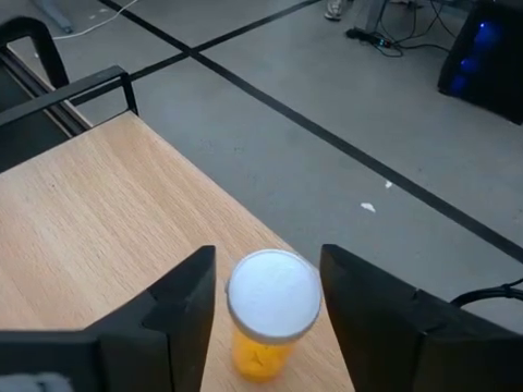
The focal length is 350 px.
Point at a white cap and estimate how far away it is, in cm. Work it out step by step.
Pixel: (274, 286)
Endpoints: (274, 249), (274, 343)
Apparent span = 343 - 249 = 94 px
True span ≈ 2.6 cm
Depth = focal length * true span / apparent span = 350 * 2.6 / 94 = 9.7 cm
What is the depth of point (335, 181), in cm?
155.8
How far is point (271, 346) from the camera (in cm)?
10.3
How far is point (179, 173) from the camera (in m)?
0.207
